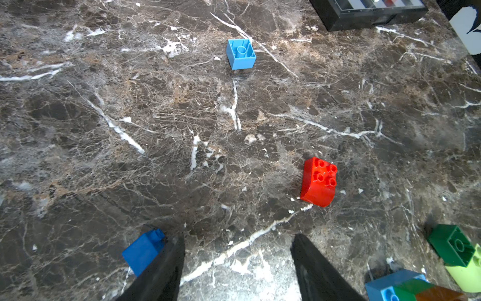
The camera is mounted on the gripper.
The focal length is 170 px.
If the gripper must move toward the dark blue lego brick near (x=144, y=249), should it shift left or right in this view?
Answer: Left.
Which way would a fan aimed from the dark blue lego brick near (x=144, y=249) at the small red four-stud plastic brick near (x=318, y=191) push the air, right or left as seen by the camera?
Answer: Right.
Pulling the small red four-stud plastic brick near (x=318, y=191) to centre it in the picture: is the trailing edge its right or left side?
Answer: Right.
